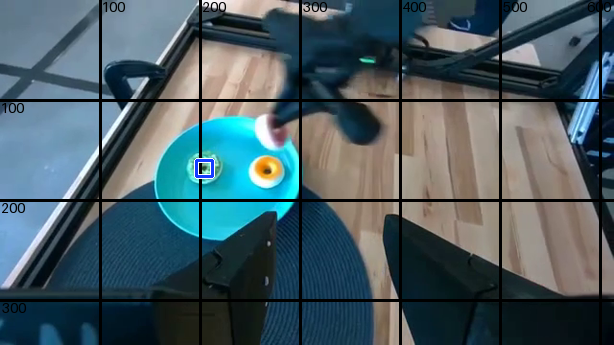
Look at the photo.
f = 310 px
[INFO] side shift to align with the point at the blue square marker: left by 161 millimeters
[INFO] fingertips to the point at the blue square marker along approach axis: 326 millimeters
